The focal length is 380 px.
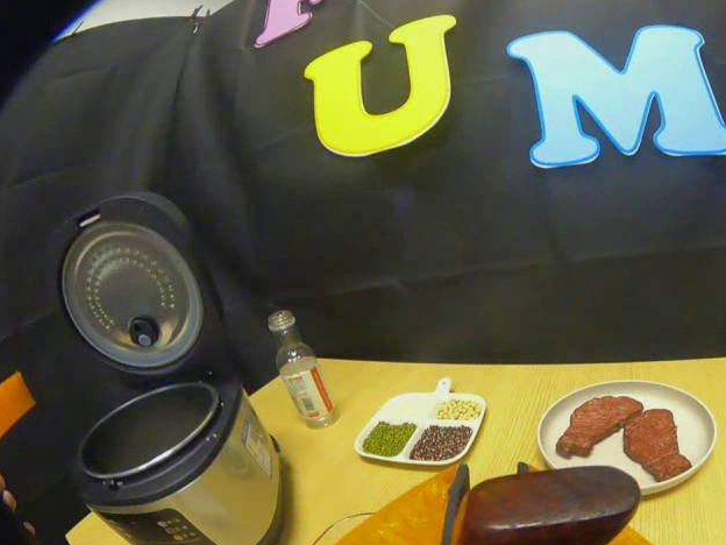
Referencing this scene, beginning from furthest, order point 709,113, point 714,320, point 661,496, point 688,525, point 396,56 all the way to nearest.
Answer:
point 396,56
point 714,320
point 709,113
point 661,496
point 688,525

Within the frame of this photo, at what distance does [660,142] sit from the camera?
0.42 metres

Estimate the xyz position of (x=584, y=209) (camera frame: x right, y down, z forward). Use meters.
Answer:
(0.340, -0.125, 0.508)

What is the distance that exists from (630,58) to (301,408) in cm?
84.4

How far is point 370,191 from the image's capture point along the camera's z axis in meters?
0.69

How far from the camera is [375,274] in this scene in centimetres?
72.3

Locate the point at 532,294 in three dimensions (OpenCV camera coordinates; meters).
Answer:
(0.283, 0.039, 0.579)

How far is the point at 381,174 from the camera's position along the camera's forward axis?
0.67 metres

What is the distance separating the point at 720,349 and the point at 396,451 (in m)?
0.59

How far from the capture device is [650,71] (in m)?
0.40

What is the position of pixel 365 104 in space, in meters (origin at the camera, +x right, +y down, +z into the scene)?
(-0.022, -0.362, 0.659)

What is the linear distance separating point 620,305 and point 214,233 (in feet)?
2.85

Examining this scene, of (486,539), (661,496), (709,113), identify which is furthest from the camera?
(709,113)

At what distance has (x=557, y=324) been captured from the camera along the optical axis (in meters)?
0.56

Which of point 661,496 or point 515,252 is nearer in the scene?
point 661,496

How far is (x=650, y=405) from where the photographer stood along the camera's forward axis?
0.33 meters

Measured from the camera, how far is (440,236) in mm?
642

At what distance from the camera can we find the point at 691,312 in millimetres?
434

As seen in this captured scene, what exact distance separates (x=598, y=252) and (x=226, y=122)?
0.89 m

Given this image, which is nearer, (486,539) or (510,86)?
(486,539)

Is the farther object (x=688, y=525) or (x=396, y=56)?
(x=396, y=56)

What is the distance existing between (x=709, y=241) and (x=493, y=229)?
371 millimetres

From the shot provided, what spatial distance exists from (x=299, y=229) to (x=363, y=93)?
1.096ft
